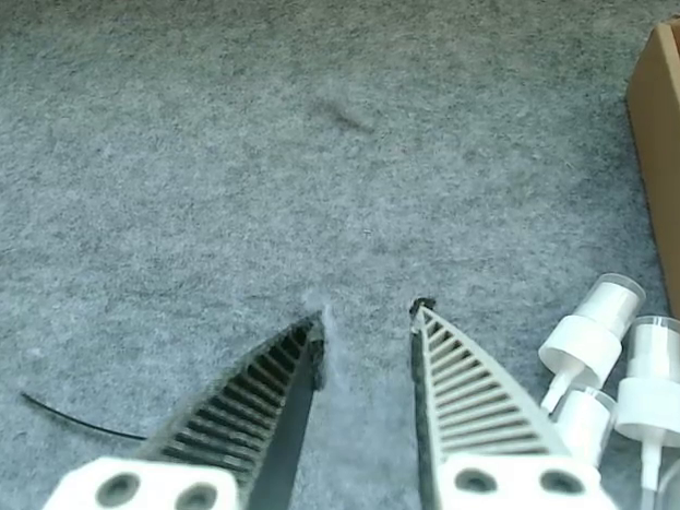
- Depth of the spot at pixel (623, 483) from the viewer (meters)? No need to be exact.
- The depth of the spot at pixel (623, 483) is 0.17 m.
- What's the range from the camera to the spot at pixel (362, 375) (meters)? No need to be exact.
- From the lens, the spot at pixel (362, 375) is about 0.19 m away.
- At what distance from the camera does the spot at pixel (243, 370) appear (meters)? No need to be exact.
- Measured from the camera, the spot at pixel (243, 370) is 0.11 m away.
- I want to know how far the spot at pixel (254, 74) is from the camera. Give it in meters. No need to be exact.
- The photo places the spot at pixel (254, 74) at a depth of 0.27 m.
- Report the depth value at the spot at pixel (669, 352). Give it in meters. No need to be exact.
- The distance from the camera to the spot at pixel (669, 352) comes out to 0.17 m.
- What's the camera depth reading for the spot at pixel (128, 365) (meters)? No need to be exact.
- The spot at pixel (128, 365) appears at a camera distance of 0.20 m.
